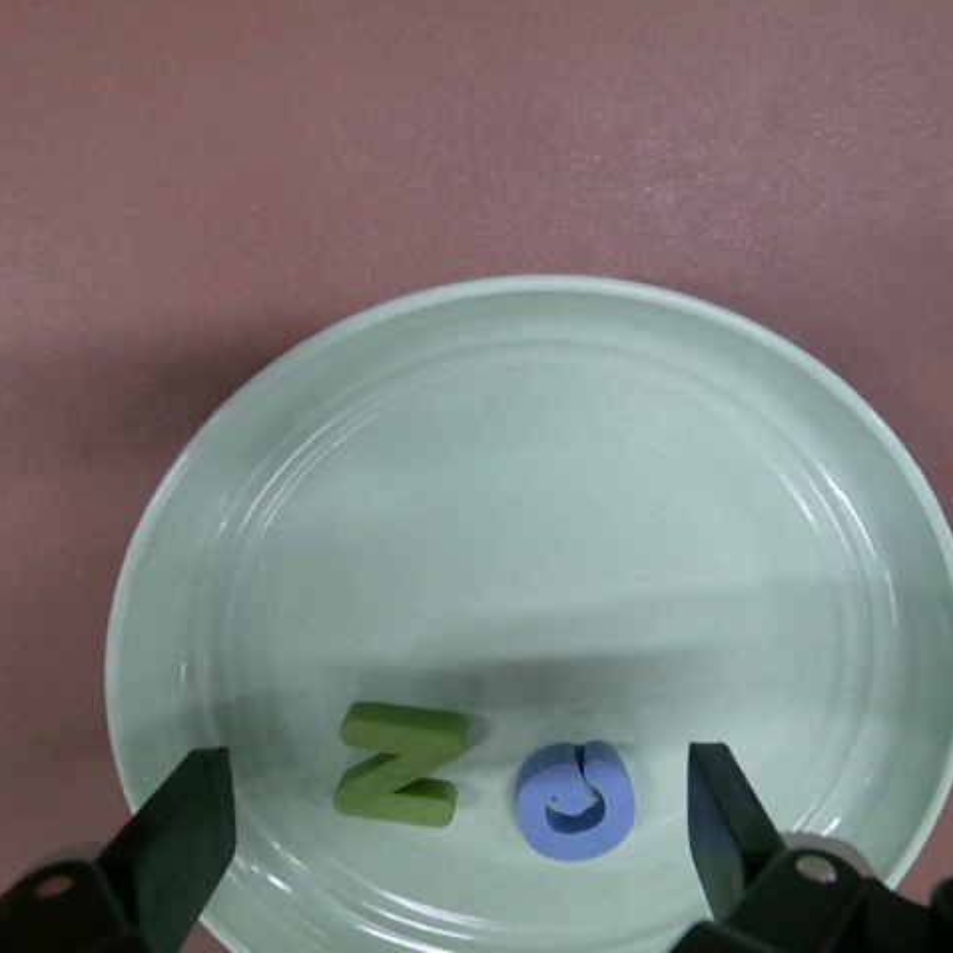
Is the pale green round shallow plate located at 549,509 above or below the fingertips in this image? above
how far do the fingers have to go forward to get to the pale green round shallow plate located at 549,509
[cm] 2.8cm
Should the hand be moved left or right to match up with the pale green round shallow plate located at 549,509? right
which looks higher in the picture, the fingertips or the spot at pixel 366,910 the fingertips
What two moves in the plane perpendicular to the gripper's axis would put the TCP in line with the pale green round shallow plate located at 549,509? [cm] 2.0cm to the right; 4.9cm up
